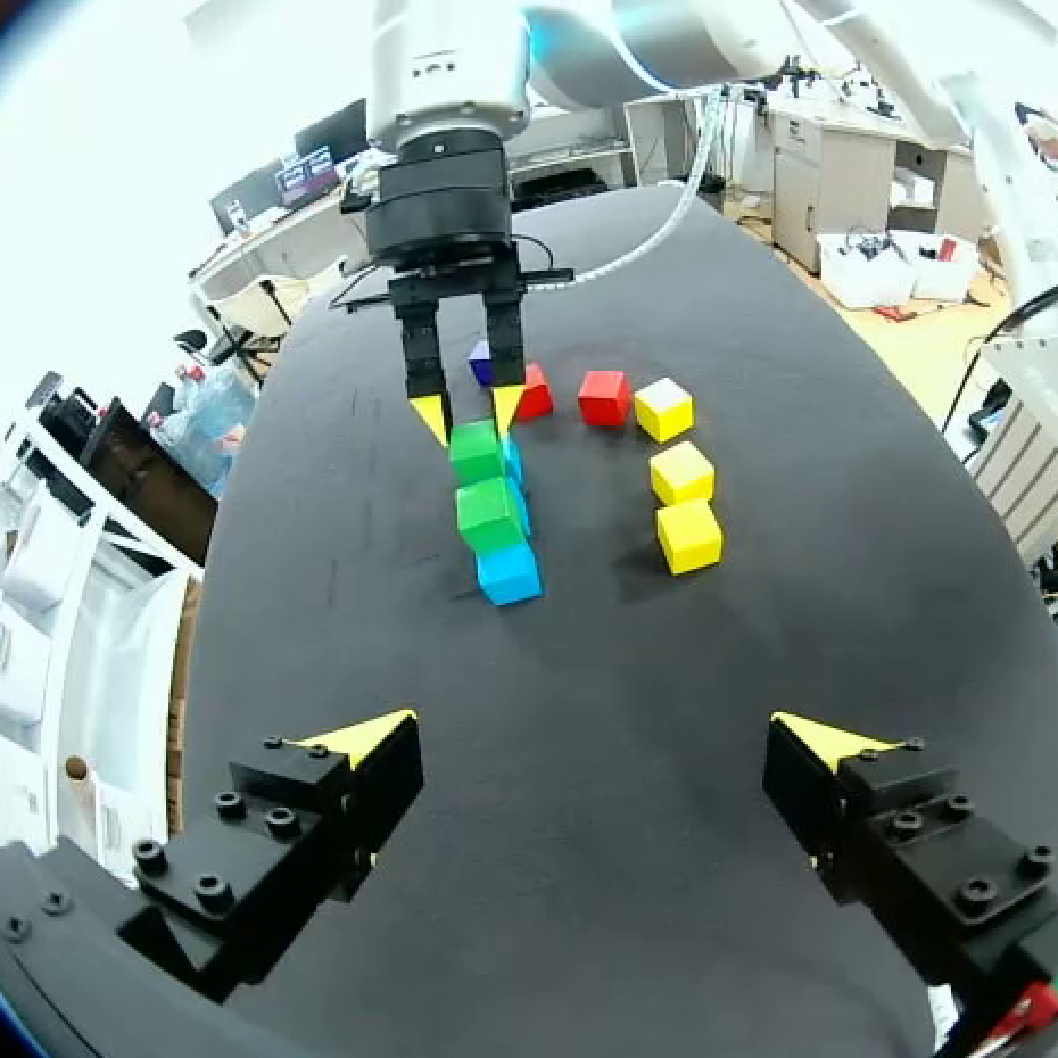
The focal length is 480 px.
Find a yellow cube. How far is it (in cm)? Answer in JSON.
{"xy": [692, 540], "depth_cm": 26.4}
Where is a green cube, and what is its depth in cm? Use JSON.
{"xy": [490, 524], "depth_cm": 26.0}
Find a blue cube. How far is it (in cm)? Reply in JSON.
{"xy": [510, 569], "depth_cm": 27.4}
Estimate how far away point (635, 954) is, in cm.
17.9
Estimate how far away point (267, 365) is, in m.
1.790
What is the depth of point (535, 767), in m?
0.242
